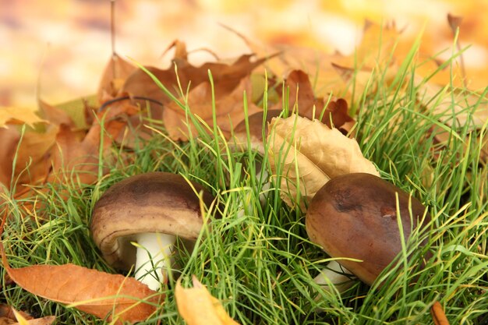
> How long is the mushroom cap at pixel x=145, y=213 from one end to the other? (Unit: cm) Digits only.
6.7
> Would you mind estimating how wide the pale tan leaf at pixel x=311, y=157 is? (Unit: cm) Digits only.
6.0
> Teleop here, how wide is the white mushroom stem at pixel x=153, y=258 so I can set the jaws? (Unit: cm) Digits only.
2.0
